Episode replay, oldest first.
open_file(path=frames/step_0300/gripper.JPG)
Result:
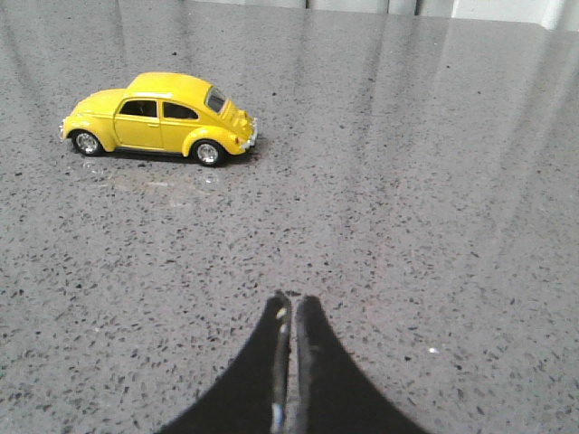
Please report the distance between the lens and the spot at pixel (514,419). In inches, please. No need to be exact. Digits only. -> 6
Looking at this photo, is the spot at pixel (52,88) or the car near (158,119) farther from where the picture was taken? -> spot at pixel (52,88)
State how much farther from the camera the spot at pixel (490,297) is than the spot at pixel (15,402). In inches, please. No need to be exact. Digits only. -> 2
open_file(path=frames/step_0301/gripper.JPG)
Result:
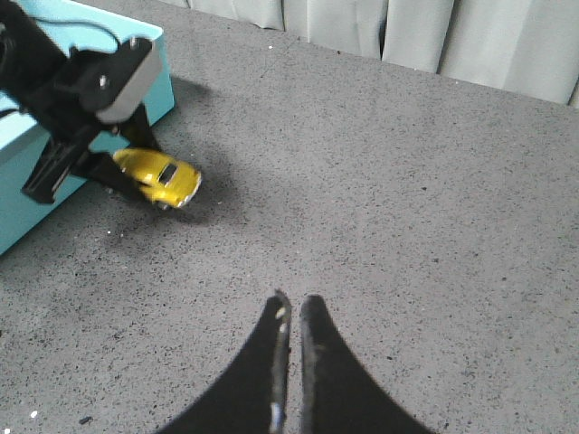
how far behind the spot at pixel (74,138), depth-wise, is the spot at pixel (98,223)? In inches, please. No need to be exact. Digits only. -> 4
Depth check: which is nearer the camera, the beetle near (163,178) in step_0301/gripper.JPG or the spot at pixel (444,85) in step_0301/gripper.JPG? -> beetle near (163,178) in step_0301/gripper.JPG
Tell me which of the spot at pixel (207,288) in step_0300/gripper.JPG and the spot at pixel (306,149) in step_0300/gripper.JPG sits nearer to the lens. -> spot at pixel (207,288) in step_0300/gripper.JPG
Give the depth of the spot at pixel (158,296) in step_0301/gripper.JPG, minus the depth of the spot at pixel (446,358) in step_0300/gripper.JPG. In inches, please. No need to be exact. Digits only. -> 10
